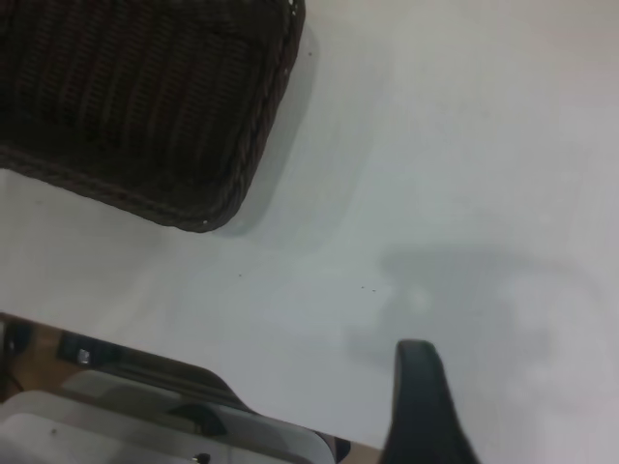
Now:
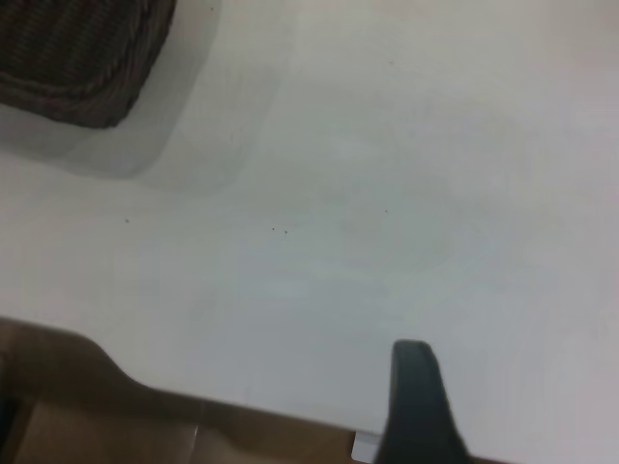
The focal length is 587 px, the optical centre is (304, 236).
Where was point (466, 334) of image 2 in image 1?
[533, 390]
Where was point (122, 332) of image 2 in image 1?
[242, 371]
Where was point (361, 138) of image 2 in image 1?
[452, 198]
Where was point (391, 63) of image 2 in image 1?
[489, 114]
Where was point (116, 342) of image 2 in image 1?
[238, 379]
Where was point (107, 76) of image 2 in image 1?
[225, 201]
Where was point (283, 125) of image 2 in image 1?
[378, 183]
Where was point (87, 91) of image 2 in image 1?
[209, 214]
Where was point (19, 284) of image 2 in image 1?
[161, 328]
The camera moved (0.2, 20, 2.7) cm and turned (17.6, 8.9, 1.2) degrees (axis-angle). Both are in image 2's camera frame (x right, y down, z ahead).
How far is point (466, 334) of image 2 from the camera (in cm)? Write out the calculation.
Same point in image 1: (533, 390)
Lens distortion: small
Corrected for the turn = (533, 390) rotated by (-17.6, -8.9, -1.2) degrees = (462, 588)
Shift in y = 588 − 334 = 254 px
Pixels from centre = 588 − 236 = 352 px
Depth = (focal length × move down − pixels from centre × move ahead) / shift = (587 × 20 − 352 × 2.7) / 254 = (11740 − 950.4) / 254 = 10789.6 / 254 = 42.5 cm
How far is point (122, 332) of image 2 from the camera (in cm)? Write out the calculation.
Same point in image 1: (242, 371)
Lens distortion: small
Corrected for the turn = (242, 371) rotated by (-17.6, -8.9, -1.2) degrees = (137, 594)
Shift in y = 594 − 332 = 262 px
Pixels from centre = 594 − 236 = 358 px
Depth = (focal length × move down − pixels from centre × move ahead) / shift = (587 × 20 − 358 × 2.7) / 262 = (11740 − 966.6) / 262 = 10773.4 / 262 = 41.1 cm
